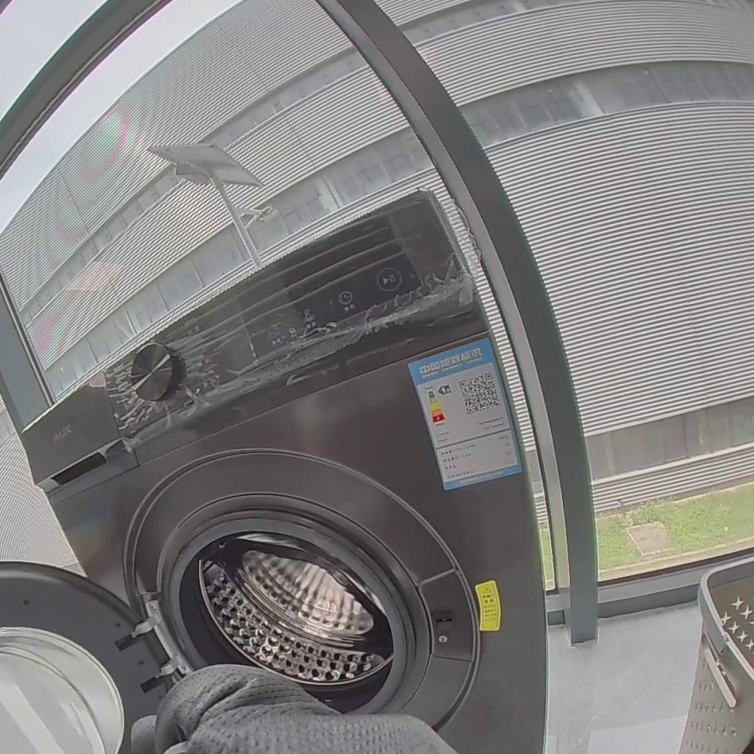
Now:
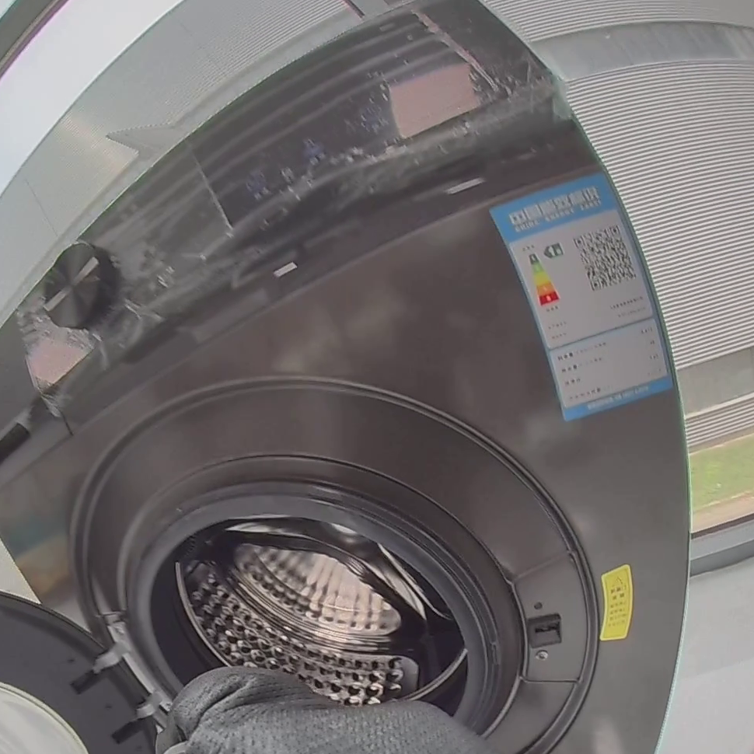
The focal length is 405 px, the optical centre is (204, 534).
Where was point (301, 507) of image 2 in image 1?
[289, 529]
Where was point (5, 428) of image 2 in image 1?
[87, 454]
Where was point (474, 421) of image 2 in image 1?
[391, 487]
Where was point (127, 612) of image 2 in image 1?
[161, 593]
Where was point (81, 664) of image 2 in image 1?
[124, 629]
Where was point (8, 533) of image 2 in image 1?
[73, 527]
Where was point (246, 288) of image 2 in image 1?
[262, 395]
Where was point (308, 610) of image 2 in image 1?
[300, 610]
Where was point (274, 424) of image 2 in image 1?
[273, 477]
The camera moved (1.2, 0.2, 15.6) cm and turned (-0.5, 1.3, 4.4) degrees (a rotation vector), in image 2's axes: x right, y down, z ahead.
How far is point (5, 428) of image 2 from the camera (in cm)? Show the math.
In image 1: (87, 454)
Lens distortion: too large to triangulate
Estimated depth ≈ 33.9 cm
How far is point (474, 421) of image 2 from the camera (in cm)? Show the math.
In image 1: (391, 487)
Lens distortion: too large to triangulate
Estimated depth ≈ 18.4 cm
